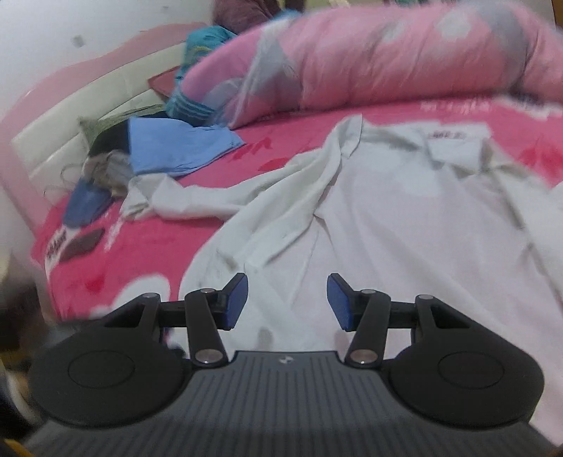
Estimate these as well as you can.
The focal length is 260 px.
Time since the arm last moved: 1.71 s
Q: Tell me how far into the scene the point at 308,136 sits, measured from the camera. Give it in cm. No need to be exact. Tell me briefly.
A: I'd say 53 centimetres.
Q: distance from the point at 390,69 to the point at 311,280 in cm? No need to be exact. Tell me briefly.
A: My estimate is 48 centimetres.
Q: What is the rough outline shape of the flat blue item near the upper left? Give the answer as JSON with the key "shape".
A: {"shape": "rectangle"}
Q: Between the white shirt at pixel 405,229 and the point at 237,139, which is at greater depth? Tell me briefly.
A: I'd go with the point at 237,139.
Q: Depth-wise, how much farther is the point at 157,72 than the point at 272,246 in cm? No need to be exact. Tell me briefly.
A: 82 centimetres farther.
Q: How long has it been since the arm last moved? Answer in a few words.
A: 1.71 seconds
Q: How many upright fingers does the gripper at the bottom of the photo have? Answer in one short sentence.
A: The gripper has two upright fingers.
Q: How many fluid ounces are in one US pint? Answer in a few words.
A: 16 fluid ounces
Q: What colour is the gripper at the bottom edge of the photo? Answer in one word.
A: Black
